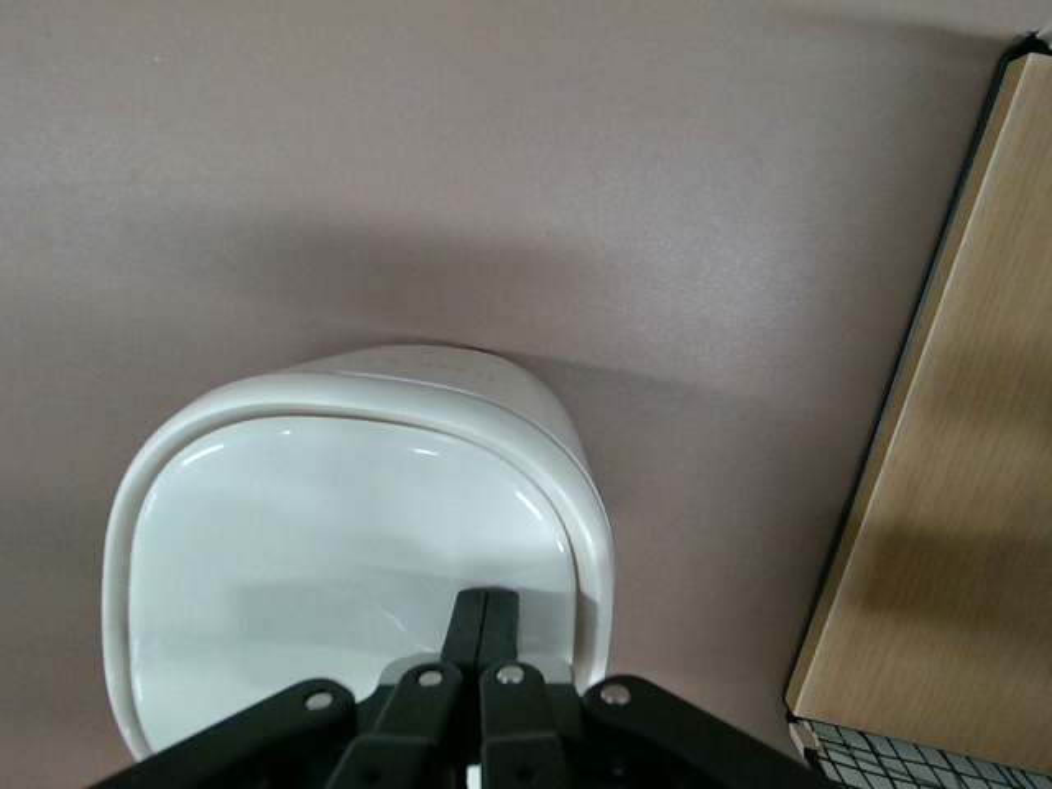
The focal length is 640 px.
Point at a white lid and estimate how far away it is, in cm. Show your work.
Pixel: (304, 521)
Opposite edges: (104, 582), (599, 503)
Apparent span = sqrt((599 - 104)**2 + (582 - 503)**2) = 501 px
Real span ~ 12.9 cm
Depth = focal length * real span / apparent span = 640 * 12.9 / 501 = 16.5 cm
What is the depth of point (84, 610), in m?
0.31
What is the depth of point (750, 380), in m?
0.28
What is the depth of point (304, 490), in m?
0.15
